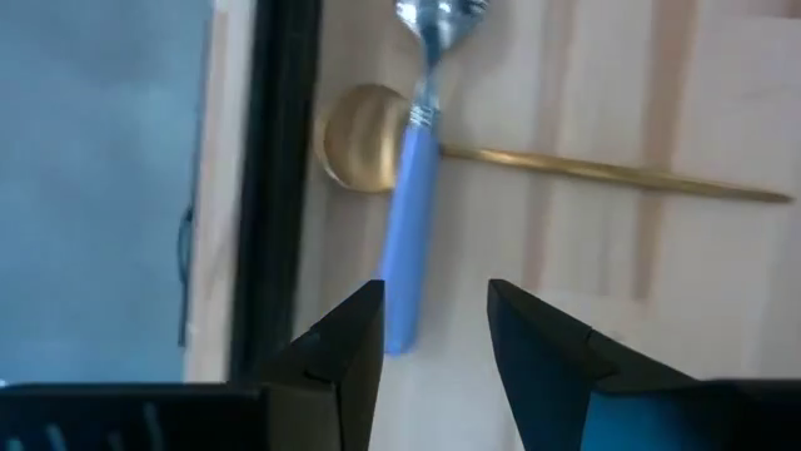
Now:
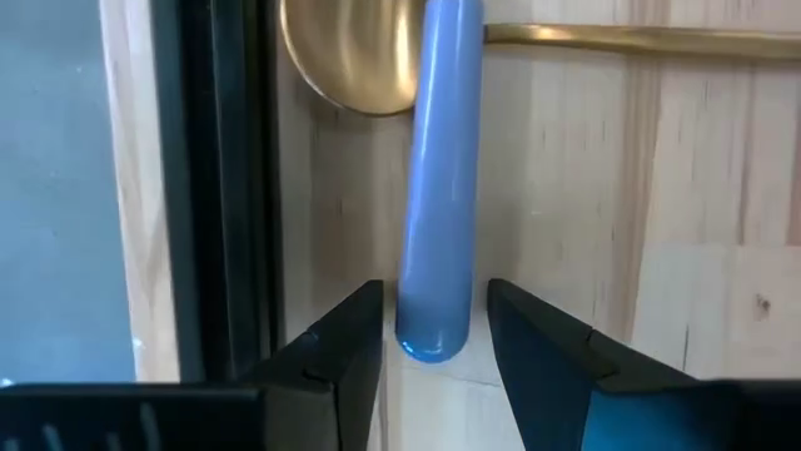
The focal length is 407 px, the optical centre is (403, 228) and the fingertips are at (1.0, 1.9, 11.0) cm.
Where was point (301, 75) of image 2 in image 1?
[323, 167]
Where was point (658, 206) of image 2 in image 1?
[550, 264]
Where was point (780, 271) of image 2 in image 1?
[629, 315]
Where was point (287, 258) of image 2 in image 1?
[303, 278]
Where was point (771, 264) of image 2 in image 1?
[623, 311]
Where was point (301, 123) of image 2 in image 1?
[321, 194]
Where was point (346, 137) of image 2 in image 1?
[348, 204]
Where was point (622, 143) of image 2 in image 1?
[527, 223]
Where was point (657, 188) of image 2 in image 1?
[549, 253]
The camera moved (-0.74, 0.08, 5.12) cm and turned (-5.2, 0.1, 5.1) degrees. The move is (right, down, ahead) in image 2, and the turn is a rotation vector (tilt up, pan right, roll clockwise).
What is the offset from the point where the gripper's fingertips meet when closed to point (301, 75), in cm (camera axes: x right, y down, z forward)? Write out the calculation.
Match in image 1: (323, 167)
Lens distortion: small
Corrected for the turn = (323, 167) rotated by (5.2, -0.1, -5.1) degrees = (314, 136)
Disparity in y = 136 - 75 = 61 px
Pixels from centre = 136 - 228 = -92 px
Depth = (focal length * move down - pixels from centre * move ahead) / disparity = (407 * 0.08 - (-92) * 5.12) / 61 = (32.56 - (-471.04)) / 61 = 503.6 / 61 = 8.3 cm
Right of the camera = (x - centre x) * depth / focal length = (301 - 403) * 8.3 / 407 = -2.1 cm
Down from the camera = (y - centre y) * depth / focal length = (75 - 228) * 8.3 / 407 = -3.1 cm
From the fingertips = (right, down, depth) - fingertips = (-2.1, -3.1, 8.3) - (1.0, 1.9, 11.0) = (-3.1, -5.0, -2.7) cm
Between the fingers? no
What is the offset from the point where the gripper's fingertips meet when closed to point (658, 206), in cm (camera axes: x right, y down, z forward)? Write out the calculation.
Match in image 1: (550, 264)
Lens distortion: small
Corrected for the turn = (550, 264) rotated by (5.2, -0.1, -5.1) degrees = (550, 214)
Disparity in x = 550 - 658 = -108 px
Pixels from centre = 550 - 403 = 147 px
Depth = (focal length * move right - pixels from centre * move ahead) / disparity = (407 * (-0.74) - 147 * 5.12) / (-108) = (-301.18 - 752.64) / (-108) = -1053.82 / (-108) = 9.8 cm
Right of the camera = (x - centre x) * depth / focal length = (658 - 403) * 9.8 / 407 = 6.1 cm
Down from the camera = (y - centre y) * depth / focal length = (206 - 228) * 9.8 / 407 = -0.5 cm
From the fingertips = (right, down, depth) - fingertips = (6.1, -0.5, 9.8) - (1.0, 1.9, 11.0) = (5.1, -2.4, -1.2) cm
Between the fingers? no
